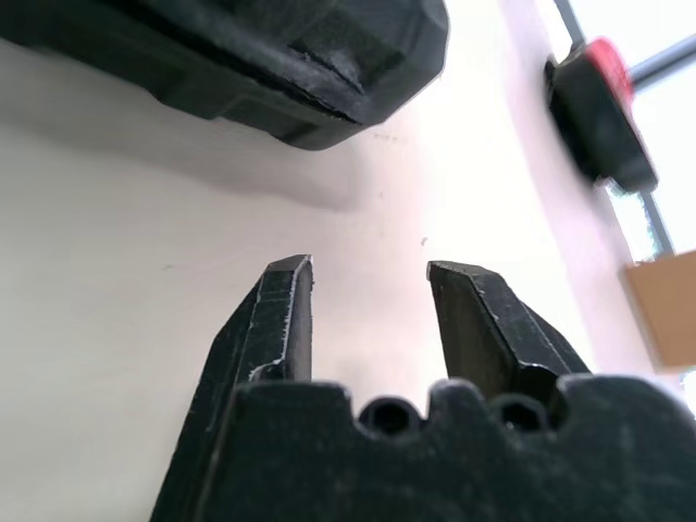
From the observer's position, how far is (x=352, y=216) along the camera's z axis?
0.168 meters

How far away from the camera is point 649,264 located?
467 millimetres

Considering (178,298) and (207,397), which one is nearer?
(207,397)

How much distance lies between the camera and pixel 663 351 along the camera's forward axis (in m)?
0.459

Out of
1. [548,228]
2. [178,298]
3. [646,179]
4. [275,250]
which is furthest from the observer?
[646,179]

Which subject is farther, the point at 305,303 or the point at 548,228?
the point at 548,228

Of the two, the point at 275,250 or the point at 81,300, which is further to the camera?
the point at 275,250

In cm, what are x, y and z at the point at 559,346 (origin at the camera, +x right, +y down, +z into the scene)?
(3.5, 1.4, 6.7)

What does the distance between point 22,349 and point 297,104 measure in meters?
0.086

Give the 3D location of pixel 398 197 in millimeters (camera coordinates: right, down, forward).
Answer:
(25, -27, 192)

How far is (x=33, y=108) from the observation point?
0.097 metres

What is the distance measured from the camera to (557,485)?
4.7cm

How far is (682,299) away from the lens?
449 millimetres

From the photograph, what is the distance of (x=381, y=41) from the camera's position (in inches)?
4.49

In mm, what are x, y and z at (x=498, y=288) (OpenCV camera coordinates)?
(29, 6, 80)

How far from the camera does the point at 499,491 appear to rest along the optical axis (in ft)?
0.153

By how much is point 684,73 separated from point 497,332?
95.6 centimetres

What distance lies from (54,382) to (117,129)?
0.206 ft

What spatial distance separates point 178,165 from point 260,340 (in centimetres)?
7.2

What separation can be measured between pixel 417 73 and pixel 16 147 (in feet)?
0.342

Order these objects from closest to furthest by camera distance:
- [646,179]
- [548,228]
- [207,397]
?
[207,397]
[548,228]
[646,179]

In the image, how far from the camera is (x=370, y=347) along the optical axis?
151 mm
